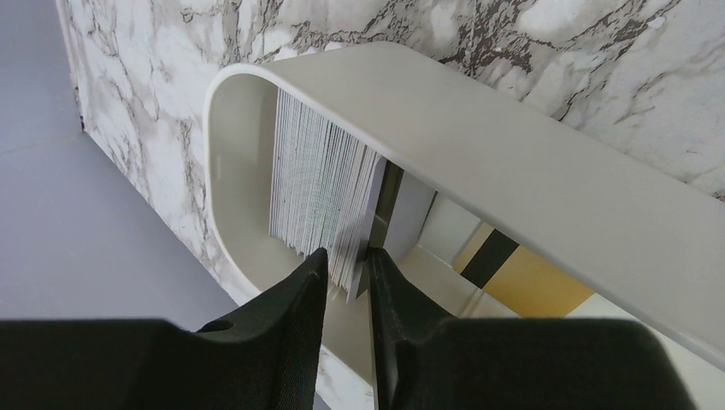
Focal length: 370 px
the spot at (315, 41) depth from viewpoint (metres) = 0.19
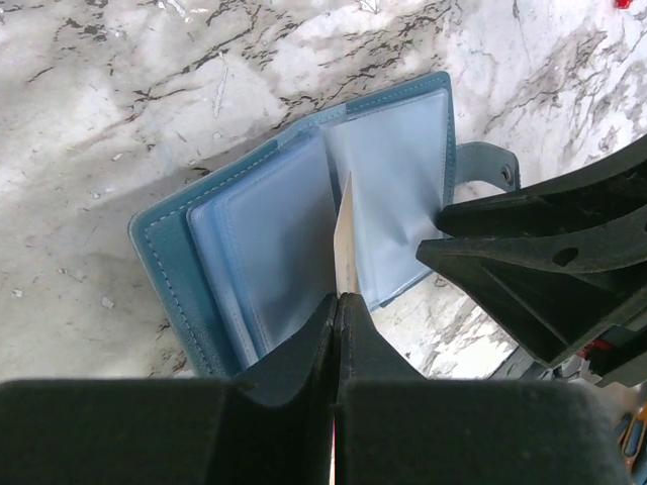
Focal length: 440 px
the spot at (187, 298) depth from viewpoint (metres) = 0.12
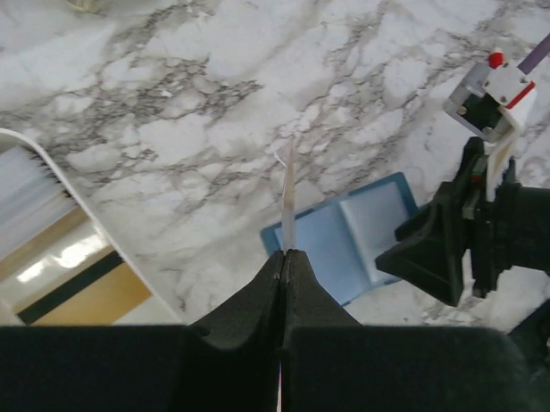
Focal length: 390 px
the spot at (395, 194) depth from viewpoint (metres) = 0.40
